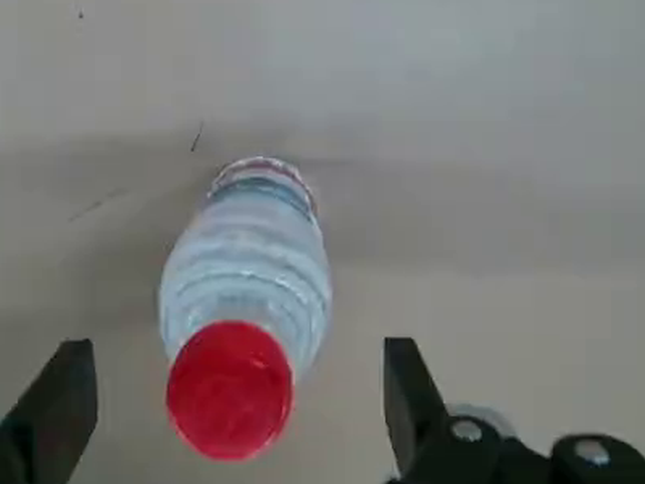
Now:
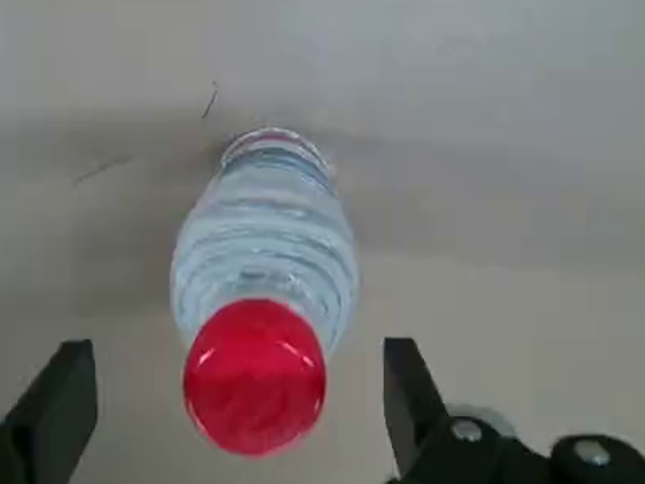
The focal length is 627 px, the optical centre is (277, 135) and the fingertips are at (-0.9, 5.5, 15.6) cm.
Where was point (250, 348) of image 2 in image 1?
[224, 365]
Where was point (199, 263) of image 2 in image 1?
[181, 288]
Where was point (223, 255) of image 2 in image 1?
[203, 280]
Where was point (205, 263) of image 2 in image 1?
[187, 288]
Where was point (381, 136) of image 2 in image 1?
[362, 157]
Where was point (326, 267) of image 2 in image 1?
[298, 289]
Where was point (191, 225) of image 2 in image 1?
[176, 252]
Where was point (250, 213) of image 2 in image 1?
[228, 242]
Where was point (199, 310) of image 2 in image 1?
[181, 330]
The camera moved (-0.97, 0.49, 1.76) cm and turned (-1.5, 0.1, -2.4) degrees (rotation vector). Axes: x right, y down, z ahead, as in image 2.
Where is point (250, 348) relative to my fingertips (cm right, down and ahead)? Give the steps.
Same point in image 1: (224, 365)
Lens distortion: small
Without the rotation = (224, 365) rotated by (1.5, -0.1, 2.4) degrees = (214, 344)
Disparity in x = 214 - 250 = -36 px
Pixels from centre = 214 - 277 = -63 px
Depth = (focal length * move right - pixels from centre * move ahead) / disparity = (627 * (-0.97) - (-63) * 1.76) / (-36) = (-608.19 - (-110.88)) / (-36) = -497.31 / (-36) = 13.8 cm
Right of the camera = (x - centre x) * depth / focal length = (250 - 277) * 13.8 / 627 = -0.6 cm
Down from the camera = (y - centre y) * depth / focal length = (348 - 135) * 13.8 / 627 = 4.7 cm
Offset = (right, down, depth) - fingertips = (-0.6, 4.7, 13.8) - (-0.9, 5.5, 15.6) = (0.3, -0.8, -1.8) cm
If I closed now, would that point be between the fingertips? yes
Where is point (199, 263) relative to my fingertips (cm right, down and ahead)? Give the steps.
Same point in image 1: (181, 288)
Lens distortion: small
Without the rotation = (181, 288) rotated by (1.5, -0.1, 2.4) degrees = (175, 267)
Disparity in x = 175 - 199 = -24 px
Pixels from centre = 175 - 277 = -102 px
Depth = (focal length * move right - pixels from centre * move ahead) / disparity = (627 * (-0.97) - (-102) * 1.76) / (-24) = (-608.19 - (-179.52)) / (-24) = -428.67 / (-24) = 17.9 cm
Right of the camera = (x - centre x) * depth / focal length = (199 - 277) * 17.9 / 627 = -2.2 cm
Down from the camera = (y - centre y) * depth / focal length = (263 - 135) * 17.9 / 627 = 3.7 cm
Offset = (right, down, depth) - fingertips = (-2.2, 3.7, 17.9) - (-0.9, 5.5, 15.6) = (-1.3, -1.8, 2.3) cm
If I closed now, would that point be between the fingertips? no
